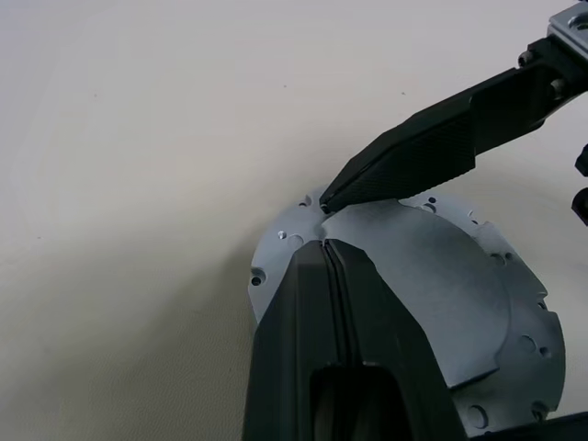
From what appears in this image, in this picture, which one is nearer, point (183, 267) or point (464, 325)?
point (464, 325)

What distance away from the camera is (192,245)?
0.150 meters

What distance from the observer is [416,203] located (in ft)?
0.442

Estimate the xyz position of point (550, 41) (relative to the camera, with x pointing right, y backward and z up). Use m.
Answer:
(0.078, -0.107, 0.054)

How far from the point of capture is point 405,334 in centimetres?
6.3

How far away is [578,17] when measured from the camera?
0.102 m

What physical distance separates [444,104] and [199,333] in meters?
0.111

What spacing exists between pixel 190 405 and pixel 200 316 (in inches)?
1.18

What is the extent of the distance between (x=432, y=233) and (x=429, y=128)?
0.035 m

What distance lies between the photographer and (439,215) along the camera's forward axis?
0.435 feet

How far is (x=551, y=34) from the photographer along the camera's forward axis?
0.349 feet

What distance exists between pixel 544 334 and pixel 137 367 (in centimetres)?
12.7

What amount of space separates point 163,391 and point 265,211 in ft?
0.268

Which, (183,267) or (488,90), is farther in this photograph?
(183,267)

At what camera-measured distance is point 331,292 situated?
66mm

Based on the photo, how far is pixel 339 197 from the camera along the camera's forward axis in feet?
0.405

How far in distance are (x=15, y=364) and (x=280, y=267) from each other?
9.2 cm

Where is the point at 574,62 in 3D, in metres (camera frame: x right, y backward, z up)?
(0.081, -0.101, 0.046)

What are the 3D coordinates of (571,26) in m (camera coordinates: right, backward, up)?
(0.081, -0.103, 0.056)

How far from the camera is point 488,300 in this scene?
0.349 ft
